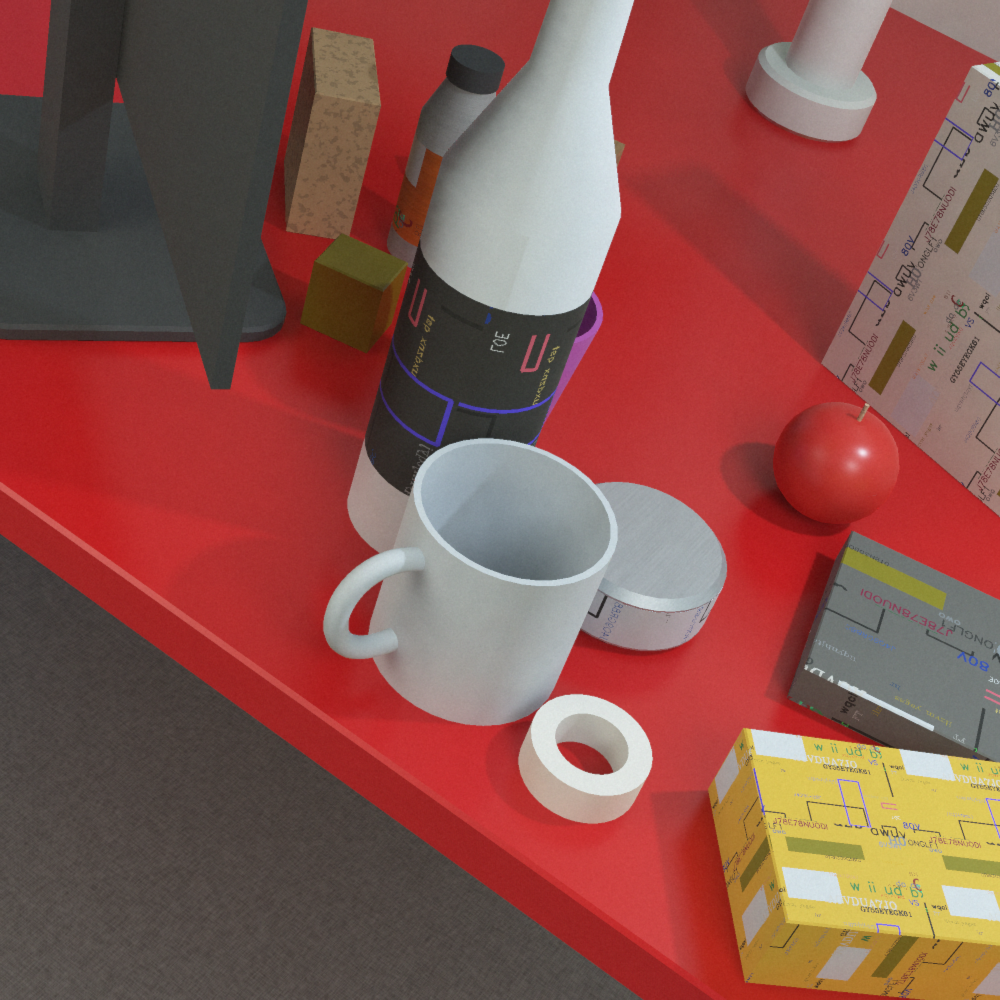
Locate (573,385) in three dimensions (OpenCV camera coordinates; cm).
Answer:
(4.1, -6.3, 86.6)

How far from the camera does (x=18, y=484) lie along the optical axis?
69.7 cm

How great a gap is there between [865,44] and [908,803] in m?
0.698

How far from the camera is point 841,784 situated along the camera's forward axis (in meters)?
0.636

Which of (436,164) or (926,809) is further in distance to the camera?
(436,164)

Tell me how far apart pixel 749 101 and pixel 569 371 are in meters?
0.527

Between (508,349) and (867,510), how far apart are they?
0.258 meters

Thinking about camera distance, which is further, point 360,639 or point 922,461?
point 922,461

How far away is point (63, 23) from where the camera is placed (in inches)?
30.02

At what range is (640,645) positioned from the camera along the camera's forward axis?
71.6 cm

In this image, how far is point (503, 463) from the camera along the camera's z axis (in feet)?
2.222

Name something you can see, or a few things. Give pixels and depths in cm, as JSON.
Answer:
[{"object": "box", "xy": [330, 134], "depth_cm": 86.1}]

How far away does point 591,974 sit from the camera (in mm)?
1529

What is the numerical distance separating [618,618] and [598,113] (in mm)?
229

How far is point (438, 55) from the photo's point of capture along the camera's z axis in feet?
3.666

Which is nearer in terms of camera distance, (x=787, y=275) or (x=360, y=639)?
(x=360, y=639)

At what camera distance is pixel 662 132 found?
1.123 meters

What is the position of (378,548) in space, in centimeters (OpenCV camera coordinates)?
(-5.6, 2.2, 72.6)
